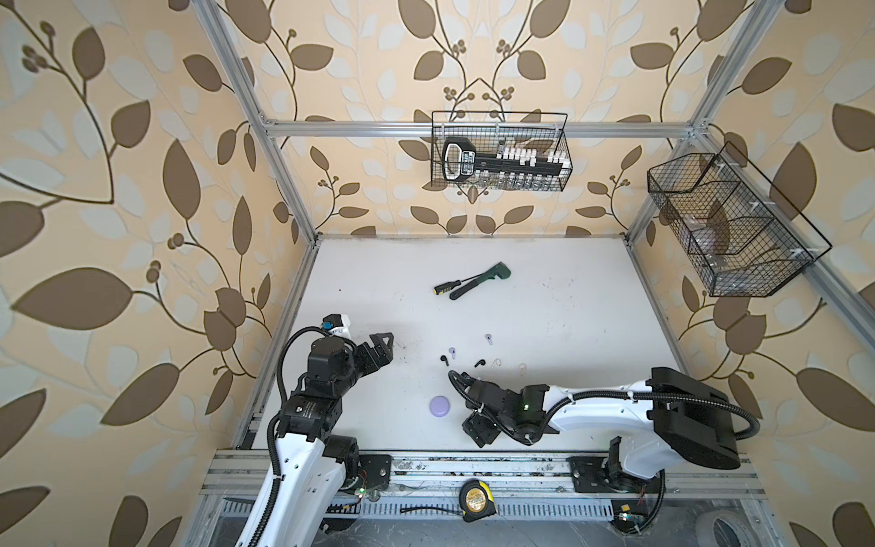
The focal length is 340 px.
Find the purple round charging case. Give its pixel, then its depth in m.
(440, 405), 0.840 m
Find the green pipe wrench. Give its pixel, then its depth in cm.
(501, 270), 110.9 cm
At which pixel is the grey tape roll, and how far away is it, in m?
(705, 535), 0.653 m
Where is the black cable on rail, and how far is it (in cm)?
(414, 508), 71.5 cm
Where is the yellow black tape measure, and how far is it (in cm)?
(476, 498), 69.3 cm
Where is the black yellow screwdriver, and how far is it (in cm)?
(438, 290), 105.1 cm
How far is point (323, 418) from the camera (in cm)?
53.1
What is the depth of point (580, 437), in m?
0.800
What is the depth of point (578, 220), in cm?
120.1
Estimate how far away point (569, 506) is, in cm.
71.6
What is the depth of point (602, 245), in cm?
121.4
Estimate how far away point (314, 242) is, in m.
1.251
